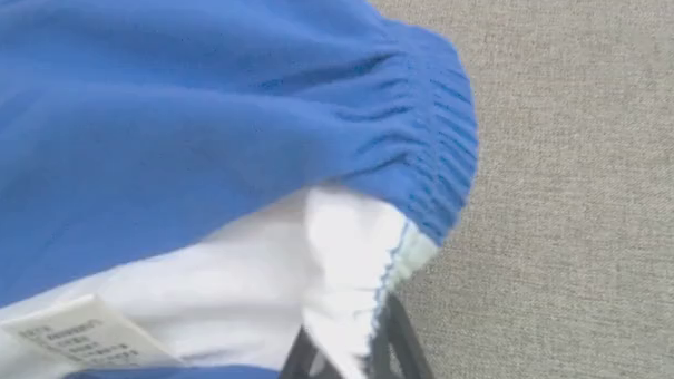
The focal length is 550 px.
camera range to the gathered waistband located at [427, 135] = 10 cm
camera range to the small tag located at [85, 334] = 12 cm
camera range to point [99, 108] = 11 cm
